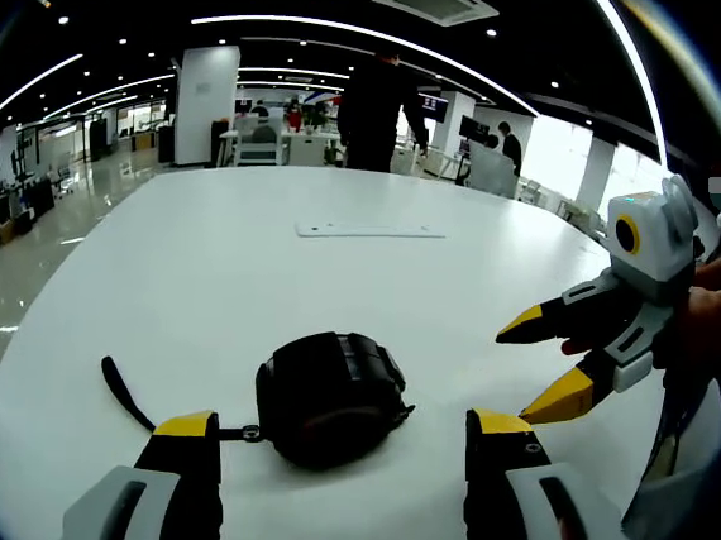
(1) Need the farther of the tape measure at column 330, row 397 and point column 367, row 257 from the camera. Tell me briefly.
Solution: Point column 367, row 257.
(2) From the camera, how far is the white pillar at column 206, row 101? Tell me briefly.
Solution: 4104 mm from the camera.
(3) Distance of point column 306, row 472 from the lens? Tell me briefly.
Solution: About 137 mm from the camera.
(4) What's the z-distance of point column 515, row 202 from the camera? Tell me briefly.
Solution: 1221 mm.
